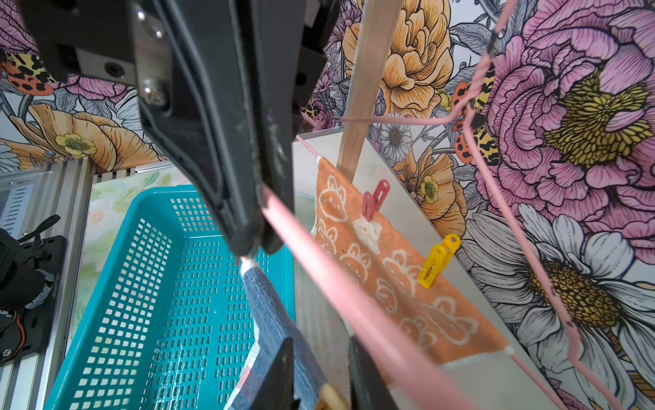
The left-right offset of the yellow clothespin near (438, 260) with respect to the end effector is 3.9 in right.
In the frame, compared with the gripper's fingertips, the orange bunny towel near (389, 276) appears higher.
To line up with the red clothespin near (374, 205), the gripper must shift right.
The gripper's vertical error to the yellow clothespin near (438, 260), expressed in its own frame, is 1.3 in down.
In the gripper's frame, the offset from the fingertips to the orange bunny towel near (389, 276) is 3.2 in right, 3.9 in down and 6.2 in forward.
